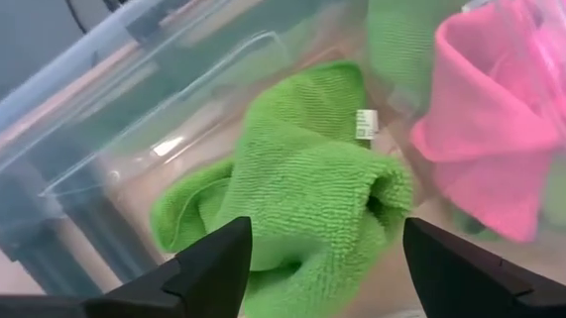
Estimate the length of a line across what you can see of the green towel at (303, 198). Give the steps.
Actual size ≈ 9.2 cm
Edges: (240, 138), (371, 264)
Size in pixels = √((371 - 240)² + (264 - 138)²) = 182 px
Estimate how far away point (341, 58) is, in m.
0.223
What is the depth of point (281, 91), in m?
0.190
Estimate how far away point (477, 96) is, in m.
0.180
